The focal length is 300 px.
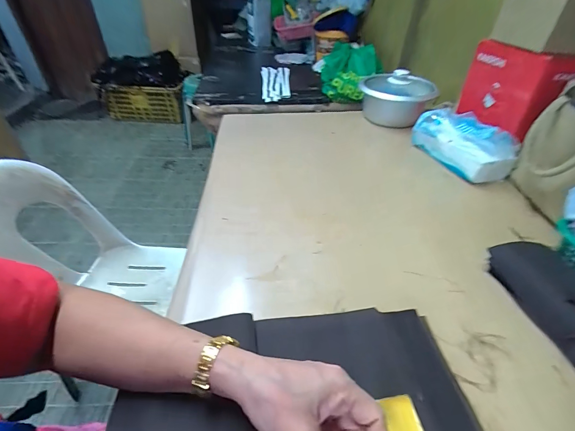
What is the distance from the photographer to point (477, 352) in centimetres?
36.1

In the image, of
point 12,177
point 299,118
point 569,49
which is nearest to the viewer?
point 569,49

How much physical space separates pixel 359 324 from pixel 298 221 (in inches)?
8.52

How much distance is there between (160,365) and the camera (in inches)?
9.78

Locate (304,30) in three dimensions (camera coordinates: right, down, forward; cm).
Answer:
(9.6, -103.4, 165.2)

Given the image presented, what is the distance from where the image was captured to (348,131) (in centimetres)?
87.1

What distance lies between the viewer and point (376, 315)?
0.36 m

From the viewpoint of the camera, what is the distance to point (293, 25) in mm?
1743

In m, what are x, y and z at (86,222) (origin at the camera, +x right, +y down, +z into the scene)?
(-0.614, 0.020, 0.901)

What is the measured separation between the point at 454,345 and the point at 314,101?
3.264 feet

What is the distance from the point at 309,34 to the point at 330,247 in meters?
1.59

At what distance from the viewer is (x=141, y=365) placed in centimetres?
25.2

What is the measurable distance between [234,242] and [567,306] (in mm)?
465

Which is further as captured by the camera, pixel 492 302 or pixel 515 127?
pixel 515 127

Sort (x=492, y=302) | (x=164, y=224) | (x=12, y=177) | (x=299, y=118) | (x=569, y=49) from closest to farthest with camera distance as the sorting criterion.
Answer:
(x=492, y=302), (x=569, y=49), (x=12, y=177), (x=299, y=118), (x=164, y=224)

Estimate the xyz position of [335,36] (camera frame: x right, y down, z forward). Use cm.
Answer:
(25.8, -95.0, 156.9)

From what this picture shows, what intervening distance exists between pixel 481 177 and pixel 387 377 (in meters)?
0.52

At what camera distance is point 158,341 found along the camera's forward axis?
25.5 centimetres

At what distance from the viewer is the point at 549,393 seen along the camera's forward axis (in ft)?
1.08

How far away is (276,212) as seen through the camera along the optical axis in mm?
531

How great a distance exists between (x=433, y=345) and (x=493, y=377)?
2.84 inches

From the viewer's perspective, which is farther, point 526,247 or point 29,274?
point 526,247

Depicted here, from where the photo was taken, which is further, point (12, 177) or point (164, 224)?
point (164, 224)
